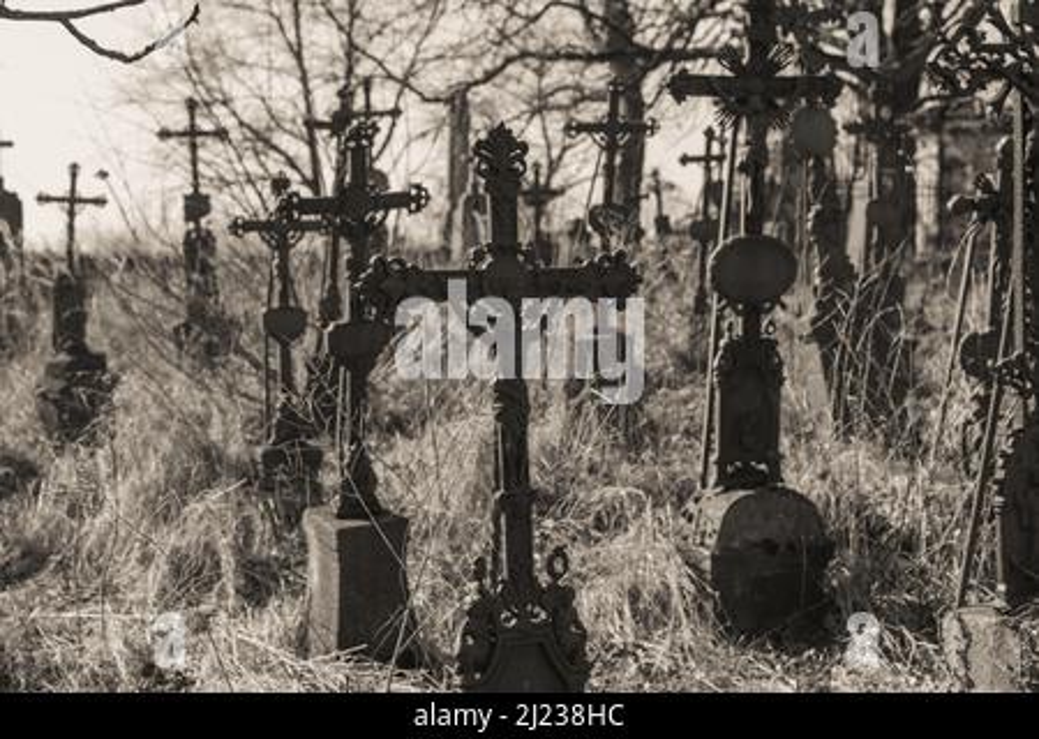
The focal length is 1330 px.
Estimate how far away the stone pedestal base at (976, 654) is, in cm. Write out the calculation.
Edges: (983, 605), (983, 692)
Real span ≈ 28.9 cm
Span in pixels = 692 − 605 = 87 px
Depth = focal length × real span ÷ span in pixels = 1330 × 28.9 ÷ 87 = 441.8 cm
